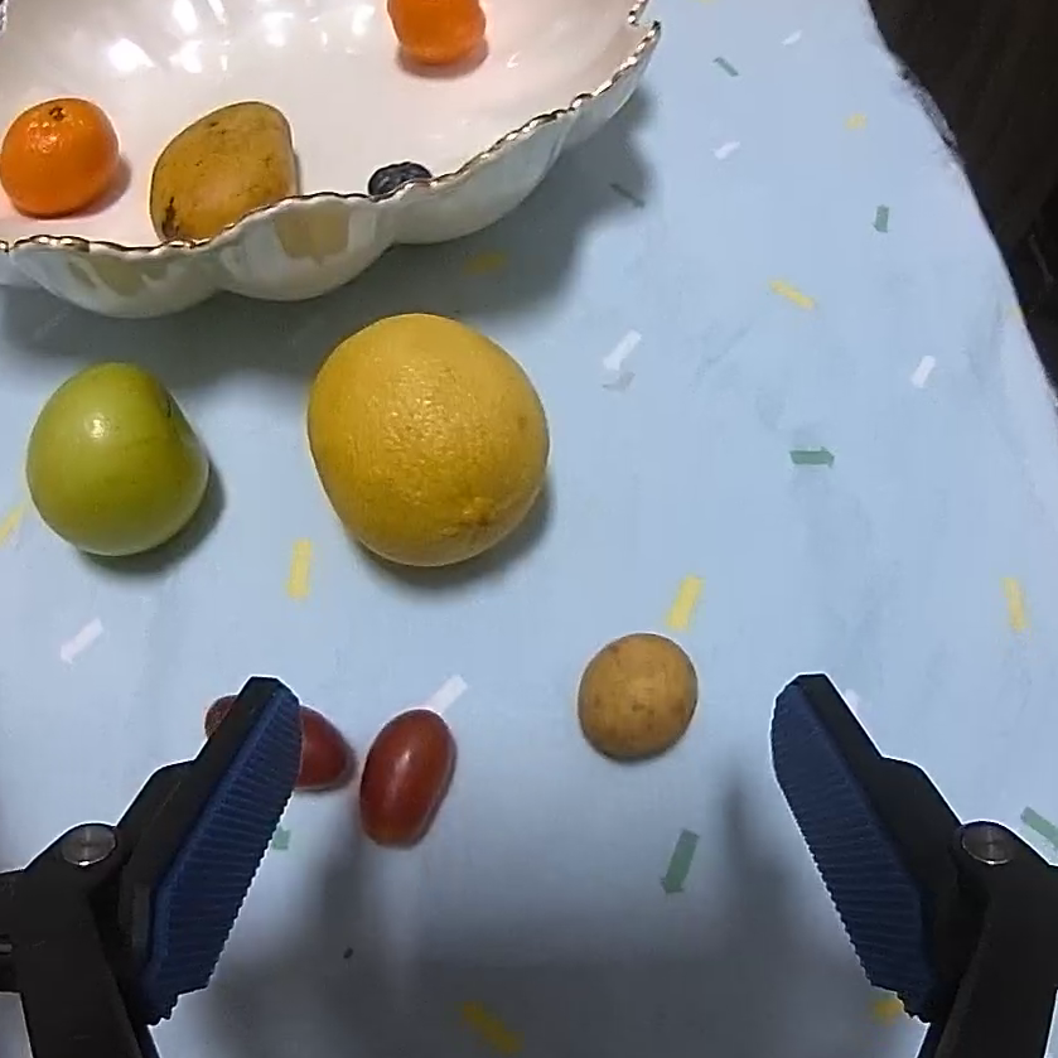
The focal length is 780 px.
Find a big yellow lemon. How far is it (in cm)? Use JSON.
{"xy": [423, 420], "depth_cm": 15.6}
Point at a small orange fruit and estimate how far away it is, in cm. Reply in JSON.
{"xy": [58, 153], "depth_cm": 21.9}
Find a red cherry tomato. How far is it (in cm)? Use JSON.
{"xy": [409, 767], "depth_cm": 15.6}
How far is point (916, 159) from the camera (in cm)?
27.3
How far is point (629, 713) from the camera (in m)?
0.157
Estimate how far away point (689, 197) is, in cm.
26.1
